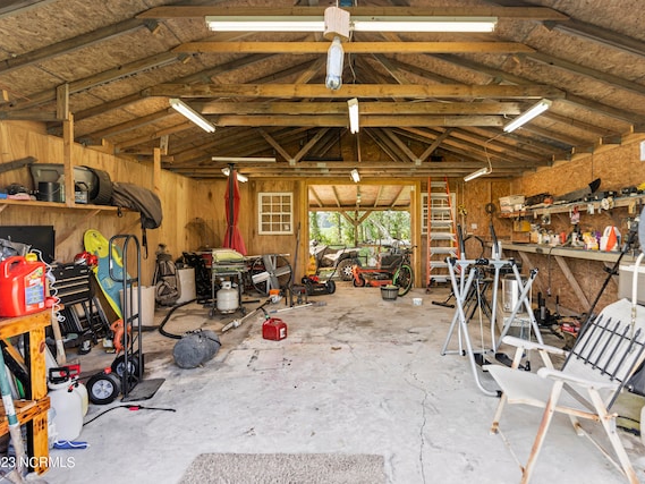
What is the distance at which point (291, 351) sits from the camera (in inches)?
166

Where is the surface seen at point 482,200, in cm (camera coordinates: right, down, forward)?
(417, -109, 880)

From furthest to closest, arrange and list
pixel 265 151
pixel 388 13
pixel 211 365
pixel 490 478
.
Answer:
pixel 265 151, pixel 211 365, pixel 388 13, pixel 490 478

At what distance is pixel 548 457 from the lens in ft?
7.23

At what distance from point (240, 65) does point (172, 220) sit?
4.61 meters

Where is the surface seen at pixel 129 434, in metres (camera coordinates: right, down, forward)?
(-1.40, 1.40, 2.58)

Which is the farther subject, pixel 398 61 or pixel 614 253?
pixel 398 61

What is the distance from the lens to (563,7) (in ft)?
9.53

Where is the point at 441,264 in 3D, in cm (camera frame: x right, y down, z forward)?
(293, 56, 835)

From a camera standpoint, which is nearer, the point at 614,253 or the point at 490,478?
the point at 490,478

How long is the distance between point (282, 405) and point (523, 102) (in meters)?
4.85

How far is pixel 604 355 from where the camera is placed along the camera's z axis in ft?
7.86

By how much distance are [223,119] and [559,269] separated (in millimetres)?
6739

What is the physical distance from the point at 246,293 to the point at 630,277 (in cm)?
694

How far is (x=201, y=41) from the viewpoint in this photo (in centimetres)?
381

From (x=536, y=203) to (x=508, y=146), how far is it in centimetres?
126

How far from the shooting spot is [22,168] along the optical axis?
418 centimetres

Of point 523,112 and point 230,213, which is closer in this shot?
point 523,112

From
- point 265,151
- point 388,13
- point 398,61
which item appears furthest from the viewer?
point 265,151

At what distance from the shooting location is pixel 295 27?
9.38 feet

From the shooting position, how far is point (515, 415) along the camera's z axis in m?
2.71

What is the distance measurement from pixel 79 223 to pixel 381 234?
39.6 feet

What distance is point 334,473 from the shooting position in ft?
6.90
